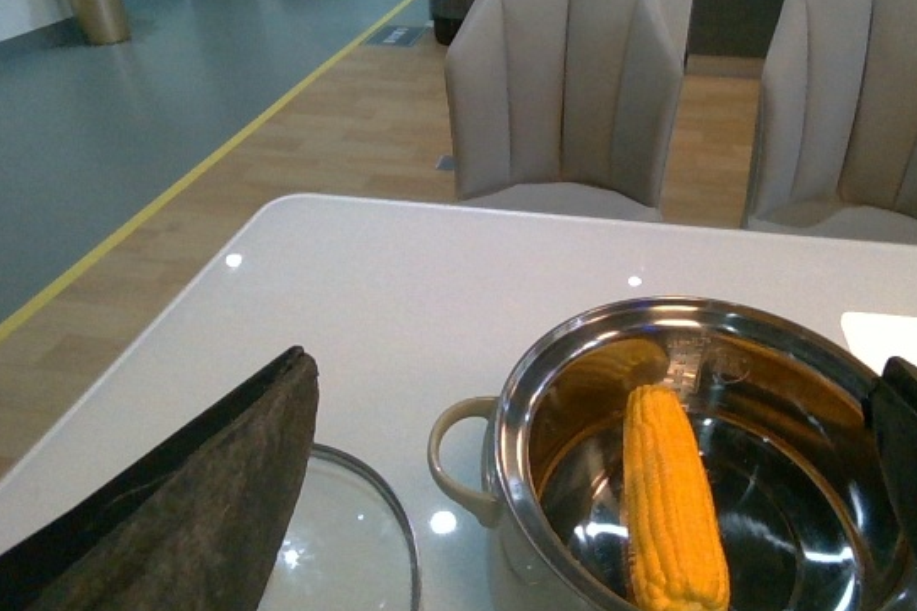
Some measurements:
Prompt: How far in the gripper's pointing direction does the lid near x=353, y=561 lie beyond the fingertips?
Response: 8.0in.

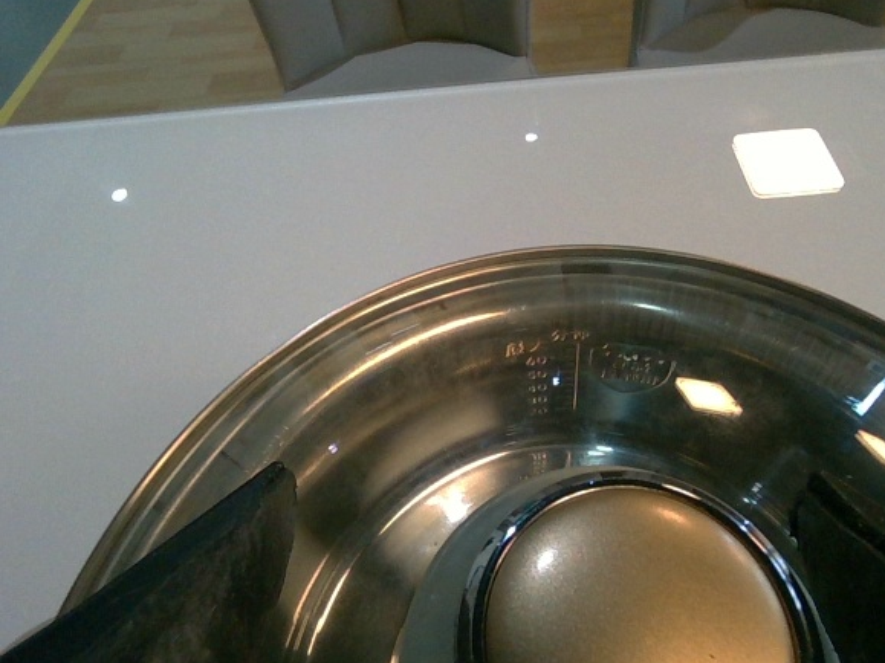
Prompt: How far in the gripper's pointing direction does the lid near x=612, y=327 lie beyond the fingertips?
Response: 3.9in.

